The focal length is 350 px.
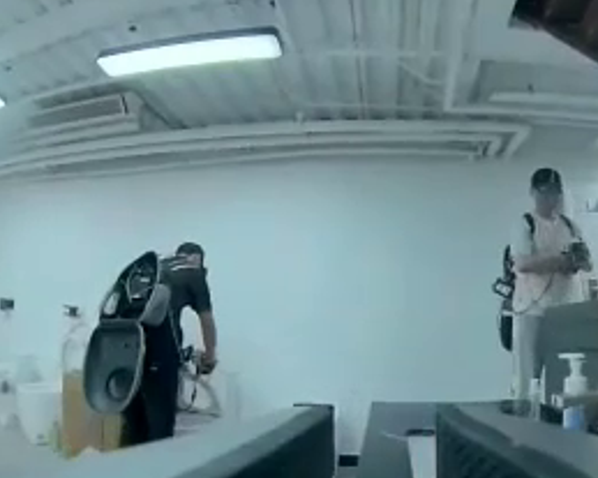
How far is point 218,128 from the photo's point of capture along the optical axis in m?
2.885

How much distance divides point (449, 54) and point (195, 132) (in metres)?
2.065

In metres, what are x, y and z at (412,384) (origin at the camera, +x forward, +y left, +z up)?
(2.425, -0.821, -1.114)

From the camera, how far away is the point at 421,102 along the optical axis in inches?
104.83

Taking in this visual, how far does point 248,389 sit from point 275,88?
7.913ft

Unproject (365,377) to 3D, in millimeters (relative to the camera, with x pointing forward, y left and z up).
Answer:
(2531, -483, -1066)

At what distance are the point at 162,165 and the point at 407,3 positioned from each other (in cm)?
257.3

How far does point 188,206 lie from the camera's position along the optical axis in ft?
10.746

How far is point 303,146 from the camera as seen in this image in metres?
2.985

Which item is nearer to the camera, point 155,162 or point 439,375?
point 439,375

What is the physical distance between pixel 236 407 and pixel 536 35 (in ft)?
10.636

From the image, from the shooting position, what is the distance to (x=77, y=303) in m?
3.265

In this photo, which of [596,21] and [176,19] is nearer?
[596,21]

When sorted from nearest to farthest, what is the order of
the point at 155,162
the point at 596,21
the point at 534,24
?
the point at 596,21 < the point at 534,24 < the point at 155,162

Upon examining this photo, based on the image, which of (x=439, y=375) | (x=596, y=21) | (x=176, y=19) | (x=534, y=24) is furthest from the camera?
(x=439, y=375)

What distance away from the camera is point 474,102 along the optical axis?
213.6cm

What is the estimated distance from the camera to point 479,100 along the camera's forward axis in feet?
7.097

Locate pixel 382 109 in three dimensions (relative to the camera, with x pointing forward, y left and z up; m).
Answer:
(2.825, -0.679, 1.116)

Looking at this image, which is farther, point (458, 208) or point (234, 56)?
point (458, 208)

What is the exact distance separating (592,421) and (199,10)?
2.639 m

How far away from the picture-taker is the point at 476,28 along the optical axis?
156.0 cm

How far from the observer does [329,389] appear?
258.2 cm

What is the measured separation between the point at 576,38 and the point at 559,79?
0.714m
